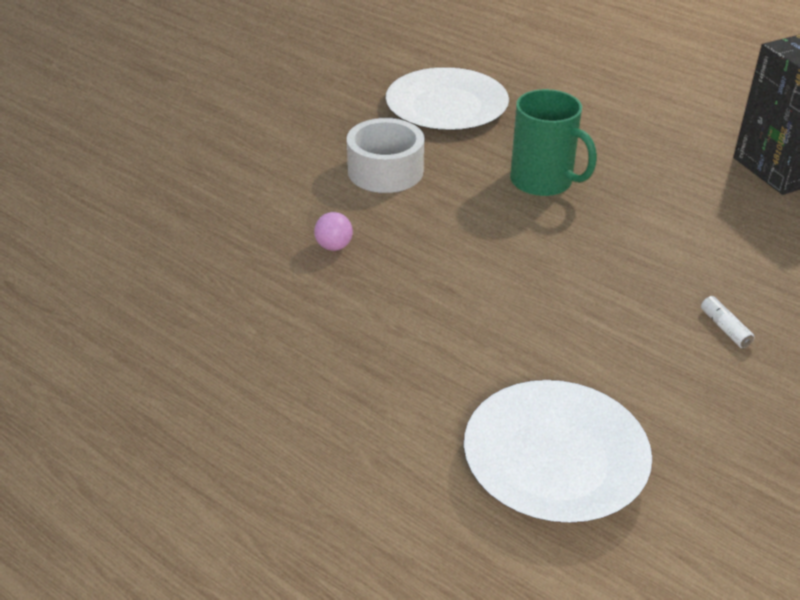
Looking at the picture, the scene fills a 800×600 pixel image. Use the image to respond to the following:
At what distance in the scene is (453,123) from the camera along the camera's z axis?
4.468ft

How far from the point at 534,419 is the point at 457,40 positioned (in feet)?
2.585

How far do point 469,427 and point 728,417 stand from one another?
0.824 ft

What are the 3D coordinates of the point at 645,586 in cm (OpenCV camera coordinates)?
(19.9, 23.2, 83.4)

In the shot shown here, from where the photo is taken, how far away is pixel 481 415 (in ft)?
3.118

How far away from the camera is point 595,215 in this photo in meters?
1.223

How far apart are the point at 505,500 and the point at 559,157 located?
49.5 centimetres

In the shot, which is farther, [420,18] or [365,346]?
[420,18]

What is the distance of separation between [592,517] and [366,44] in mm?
923

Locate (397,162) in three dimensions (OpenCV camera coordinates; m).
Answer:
(-0.003, -0.164, 1.232)

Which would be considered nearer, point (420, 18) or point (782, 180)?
point (782, 180)

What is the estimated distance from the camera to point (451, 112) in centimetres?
139.6

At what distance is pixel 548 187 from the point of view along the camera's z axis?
124.6cm

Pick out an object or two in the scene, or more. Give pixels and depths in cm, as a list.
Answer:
- plate (447, 98): 142.5 cm

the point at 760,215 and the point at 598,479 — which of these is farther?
the point at 760,215

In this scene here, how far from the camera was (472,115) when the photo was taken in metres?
1.390

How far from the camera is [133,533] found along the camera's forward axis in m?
0.871

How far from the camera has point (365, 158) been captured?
4.045 ft
